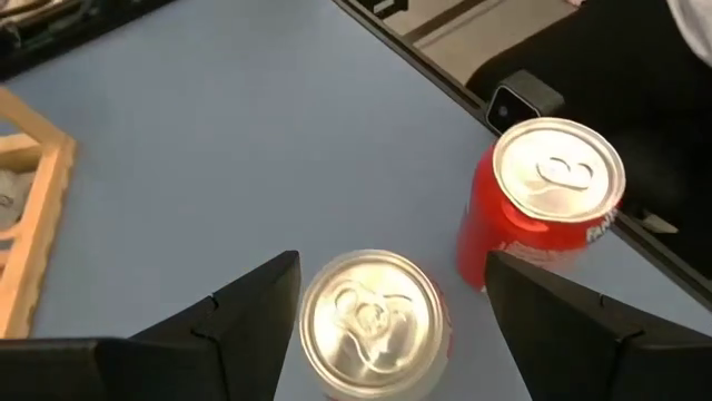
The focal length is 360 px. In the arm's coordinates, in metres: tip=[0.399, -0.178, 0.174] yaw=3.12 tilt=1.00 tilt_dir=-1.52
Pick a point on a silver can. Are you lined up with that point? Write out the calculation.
Silver can: at (374, 318)
Spot straight below the gripper: (396, 310)
Gap right in the picture ≈ -0.009 m
Gap up in the picture ≈ -0.003 m
Picture right, in the arm's axes = (cos(yaw), sin(yaw)) = (cos(3.12), sin(3.12)) = (-1.000, 0.022)
Picture up, in the arm's axes = (-sin(yaw), cos(yaw)) = (-0.022, -1.000)
Move = gap right × picture right + gap up × picture up = -0.009 × (-1.000, 0.022) + (-0.003) × (-0.022, -1.000) = (0.009, 0.003) m
New position = tip + move = (0.399, -0.178) + (0.009, 0.003) = (0.408, -0.175) m
Distance to move = √(0.009² + 0.003²) = 0.009 m
Lined up (within 0.02 m)? 0.009 < 0.02, so yes
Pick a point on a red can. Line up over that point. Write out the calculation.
Red can: at (550, 174)
Spot straight below the gripper: (396, 310)
Gap right in the picture ≈ 0.073 m
Gap up in the picture ≈ 0.058 m
Picture right, in the arm's axes = (cos(yaw), sin(yaw)) = (cos(3.12), sin(3.12)) = (-1.000, 0.022)
Picture up, in the arm's axes = (-sin(yaw), cos(yaw)) = (-0.022, -1.000)
Move = gap right × picture right + gap up × picture up = 0.073 × (-1.000, 0.022) + 0.058 × (-0.022, -1.000) = (-0.074, -0.056) m
New position = tip + move = (0.399, -0.178) + (-0.074, -0.056) = (0.325, -0.234) m
Distance to move = √((-0.074)² + (-0.056)²) = 0.093 m
Lined up before the move (within 0.02 m)? 0.093 ≥ 0.02, so no
